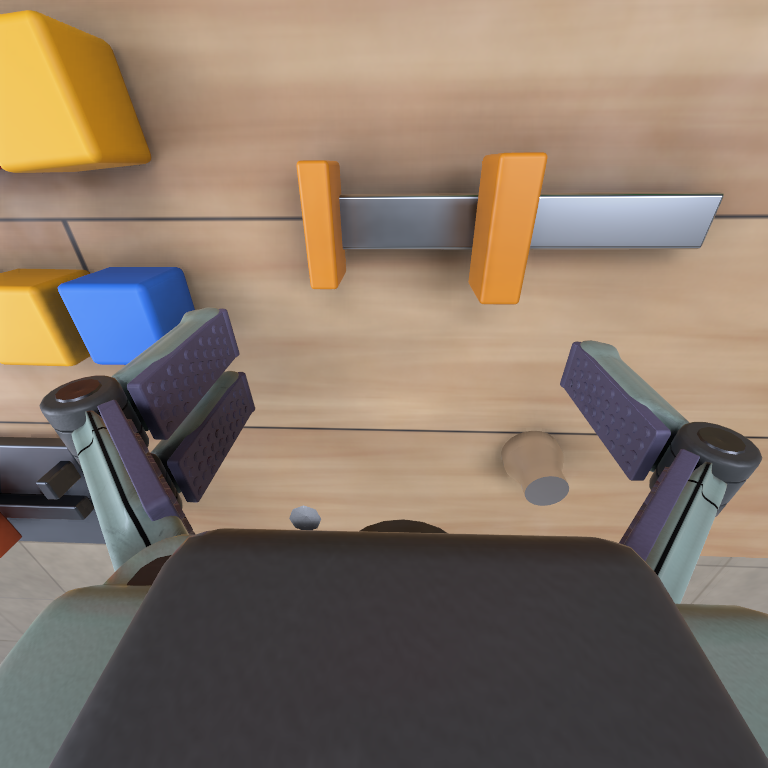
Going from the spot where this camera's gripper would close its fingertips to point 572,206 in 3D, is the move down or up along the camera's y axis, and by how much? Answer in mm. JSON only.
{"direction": "up", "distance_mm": 79}

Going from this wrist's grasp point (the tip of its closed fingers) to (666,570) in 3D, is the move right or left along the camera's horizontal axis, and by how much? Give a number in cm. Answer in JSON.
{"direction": "right", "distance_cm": 4.2}

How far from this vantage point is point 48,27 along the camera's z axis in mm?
132

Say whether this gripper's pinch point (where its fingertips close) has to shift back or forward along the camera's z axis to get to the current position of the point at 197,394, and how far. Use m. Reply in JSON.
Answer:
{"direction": "back", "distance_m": 0.026}

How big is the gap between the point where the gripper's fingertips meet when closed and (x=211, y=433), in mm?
69

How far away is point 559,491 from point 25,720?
0.27 meters

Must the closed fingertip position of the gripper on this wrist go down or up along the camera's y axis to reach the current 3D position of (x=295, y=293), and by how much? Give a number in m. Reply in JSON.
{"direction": "up", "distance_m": 0.049}

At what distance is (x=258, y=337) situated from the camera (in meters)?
0.24

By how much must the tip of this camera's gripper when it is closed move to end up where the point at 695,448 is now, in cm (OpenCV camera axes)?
(6.4, 2.3, -5.3)

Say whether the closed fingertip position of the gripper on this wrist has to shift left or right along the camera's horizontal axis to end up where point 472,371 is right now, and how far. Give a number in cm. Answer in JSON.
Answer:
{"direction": "right", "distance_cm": 5.5}

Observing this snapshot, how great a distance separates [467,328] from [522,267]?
0.261ft

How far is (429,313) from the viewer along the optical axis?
22.4 cm

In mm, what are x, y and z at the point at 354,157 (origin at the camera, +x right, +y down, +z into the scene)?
(-15, -117, 182)

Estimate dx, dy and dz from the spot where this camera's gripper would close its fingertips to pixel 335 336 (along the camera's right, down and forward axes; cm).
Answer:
(-3.9, -2.4, 10.3)

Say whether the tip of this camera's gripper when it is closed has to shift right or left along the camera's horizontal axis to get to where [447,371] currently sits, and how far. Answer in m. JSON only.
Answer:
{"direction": "right", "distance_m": 0.038}

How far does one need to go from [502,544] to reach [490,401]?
0.24 metres

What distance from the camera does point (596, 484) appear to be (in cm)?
29.7

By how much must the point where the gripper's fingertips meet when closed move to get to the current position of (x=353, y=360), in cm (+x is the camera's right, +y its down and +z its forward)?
(-2.7, -0.8, 11.2)

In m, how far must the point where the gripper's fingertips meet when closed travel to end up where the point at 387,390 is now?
0.12

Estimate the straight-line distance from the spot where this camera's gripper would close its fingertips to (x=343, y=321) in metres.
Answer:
0.11
